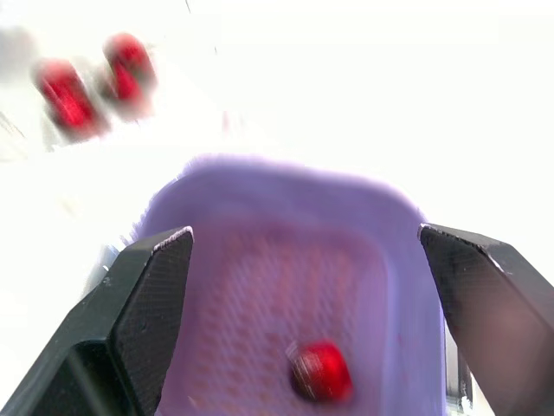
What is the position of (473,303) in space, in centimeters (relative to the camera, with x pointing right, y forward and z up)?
(4.3, 7.4, -2.0)

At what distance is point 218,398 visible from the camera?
0.19 metres

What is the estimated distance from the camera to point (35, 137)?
27.0cm

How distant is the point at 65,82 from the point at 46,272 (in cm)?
14.4

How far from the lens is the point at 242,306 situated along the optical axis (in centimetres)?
20.5

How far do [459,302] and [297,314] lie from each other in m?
0.13

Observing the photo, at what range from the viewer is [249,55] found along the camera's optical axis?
29.5cm

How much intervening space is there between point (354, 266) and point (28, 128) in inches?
10.90

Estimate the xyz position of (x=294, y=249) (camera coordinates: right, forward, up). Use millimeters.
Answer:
(10, 213, -24)

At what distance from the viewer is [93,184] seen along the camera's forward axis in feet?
0.83

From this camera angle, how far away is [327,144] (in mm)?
259

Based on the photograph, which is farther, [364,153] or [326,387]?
[364,153]

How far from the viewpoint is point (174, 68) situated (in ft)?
0.95

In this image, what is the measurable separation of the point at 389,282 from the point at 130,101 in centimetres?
24.2

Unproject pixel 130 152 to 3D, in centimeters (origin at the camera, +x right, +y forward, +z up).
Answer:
(-11.4, 26.1, 4.5)

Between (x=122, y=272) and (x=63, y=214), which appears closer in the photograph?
(x=122, y=272)

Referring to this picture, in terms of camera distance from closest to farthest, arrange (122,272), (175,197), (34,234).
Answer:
(122,272), (175,197), (34,234)

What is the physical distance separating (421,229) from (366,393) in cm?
12.7

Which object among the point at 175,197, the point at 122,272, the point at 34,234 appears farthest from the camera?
the point at 34,234

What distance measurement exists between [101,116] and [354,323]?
0.25m

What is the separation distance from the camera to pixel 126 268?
69mm

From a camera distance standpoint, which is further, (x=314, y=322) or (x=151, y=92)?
(x=151, y=92)

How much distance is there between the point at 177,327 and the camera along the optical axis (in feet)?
0.27
